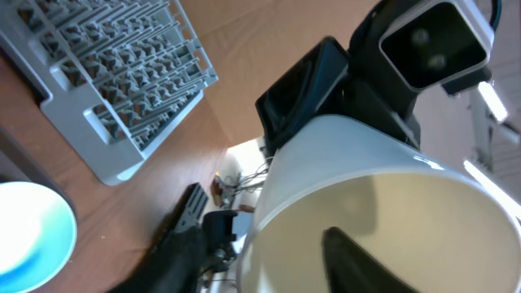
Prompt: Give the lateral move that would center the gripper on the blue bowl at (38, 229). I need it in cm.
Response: Estimate: 28.6cm left.

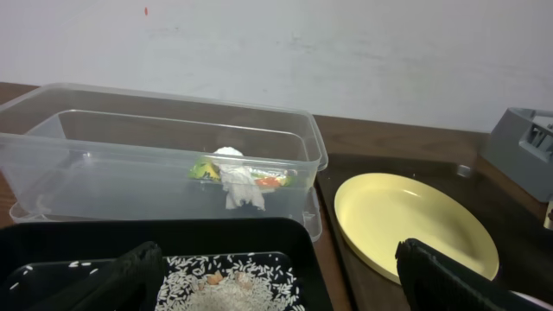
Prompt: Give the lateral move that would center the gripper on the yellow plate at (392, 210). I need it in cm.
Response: Estimate: 15.0cm right.

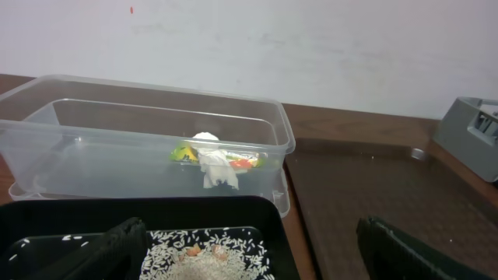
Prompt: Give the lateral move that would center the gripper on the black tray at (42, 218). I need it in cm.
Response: Estimate: 19.7cm left.

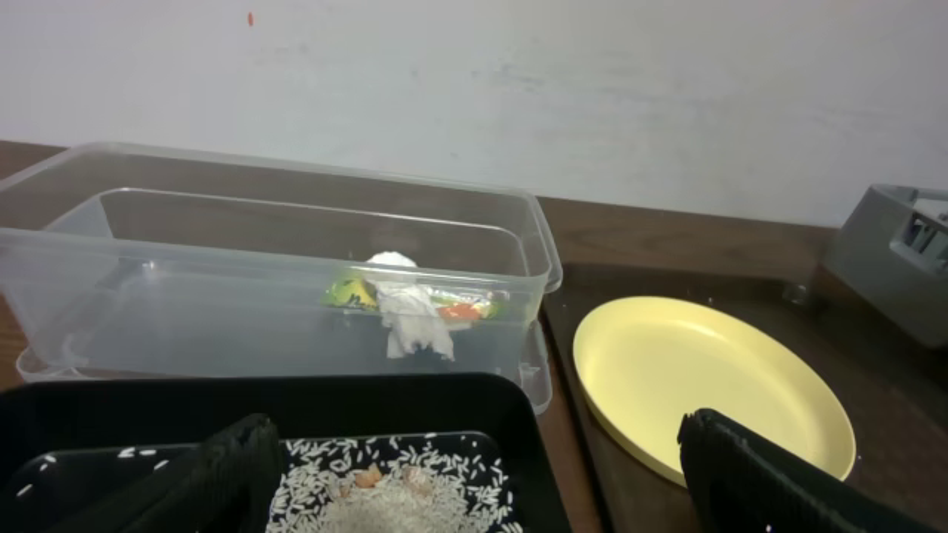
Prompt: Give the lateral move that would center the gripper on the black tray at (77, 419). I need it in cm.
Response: Estimate: 19.9cm left.

